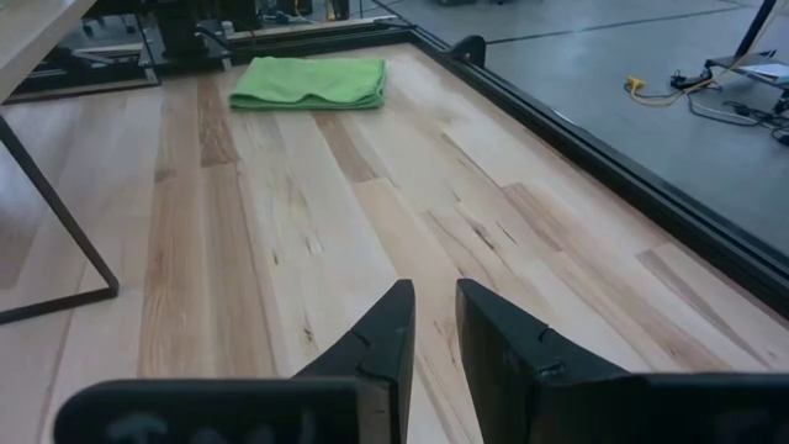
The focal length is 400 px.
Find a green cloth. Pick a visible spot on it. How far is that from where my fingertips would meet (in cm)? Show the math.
Where the fingertips would meet: pixel (434, 292), depth ~ 10.9 cm
Green cloth: pixel (284, 84), depth ~ 53.5 cm
Ahead = object depth - fingertip depth = 53.5 - 10.9 = 42.6 cm
Right of the fingertips ~ -16.0 cm
Down from the fingertips ~ -20.5 cm
Distance = sqrt(ahead**2 + right**2 + down**2) = sqrt(42.6**2 + (-16.0)**2 + (-20.5)**2) = 49.9 cm
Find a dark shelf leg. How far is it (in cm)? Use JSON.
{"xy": [40, 308], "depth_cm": 27.2}
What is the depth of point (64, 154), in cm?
42.6
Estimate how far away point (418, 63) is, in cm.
62.7
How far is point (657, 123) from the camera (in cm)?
230.1
